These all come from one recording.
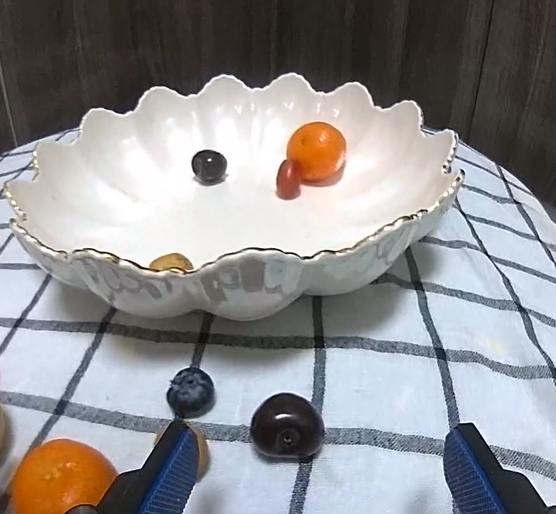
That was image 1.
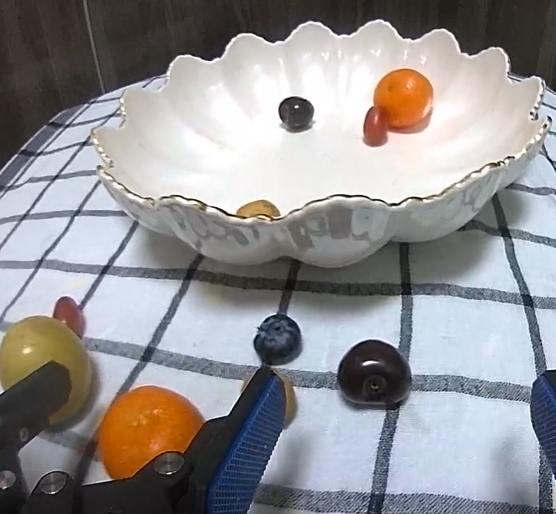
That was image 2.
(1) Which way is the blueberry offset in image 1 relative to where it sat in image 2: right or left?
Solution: left
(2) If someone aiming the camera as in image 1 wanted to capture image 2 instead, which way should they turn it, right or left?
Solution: left
